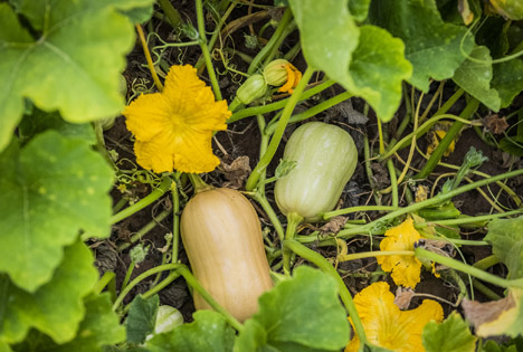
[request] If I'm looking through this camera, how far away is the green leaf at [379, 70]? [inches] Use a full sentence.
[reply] The distance between the lens and the green leaf at [379, 70] is 44.2 inches.
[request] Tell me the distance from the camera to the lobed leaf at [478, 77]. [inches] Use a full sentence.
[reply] The lobed leaf at [478, 77] lies at roughly 48.3 inches from the camera.
